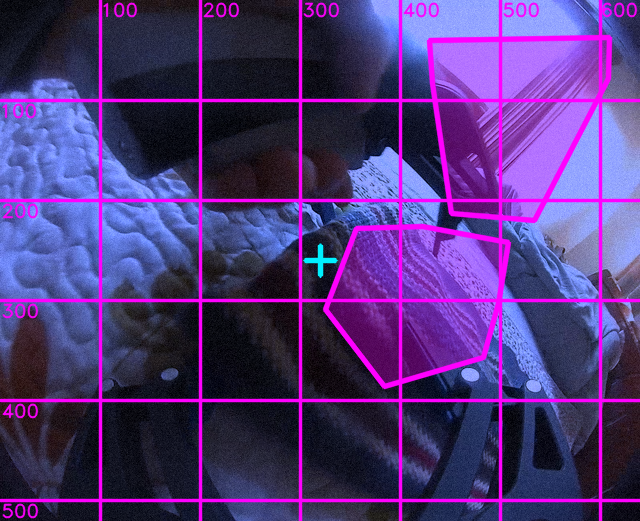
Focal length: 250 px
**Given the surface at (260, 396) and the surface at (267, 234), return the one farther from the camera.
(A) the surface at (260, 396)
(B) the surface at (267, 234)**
(B) the surface at (267, 234)

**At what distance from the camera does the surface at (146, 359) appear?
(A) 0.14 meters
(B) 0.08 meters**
(B) 0.08 meters

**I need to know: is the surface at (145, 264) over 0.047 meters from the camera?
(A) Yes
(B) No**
(A) Yes

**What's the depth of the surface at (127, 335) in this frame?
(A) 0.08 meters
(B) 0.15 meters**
(A) 0.08 meters

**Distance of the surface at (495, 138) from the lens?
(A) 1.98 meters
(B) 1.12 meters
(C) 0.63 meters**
(B) 1.12 meters

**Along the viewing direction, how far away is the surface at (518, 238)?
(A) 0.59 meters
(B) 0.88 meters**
(A) 0.59 meters

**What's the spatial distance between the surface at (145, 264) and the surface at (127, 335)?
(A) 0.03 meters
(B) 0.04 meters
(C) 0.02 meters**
(B) 0.04 meters

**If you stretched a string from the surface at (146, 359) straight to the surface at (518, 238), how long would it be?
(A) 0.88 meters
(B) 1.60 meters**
(A) 0.88 meters

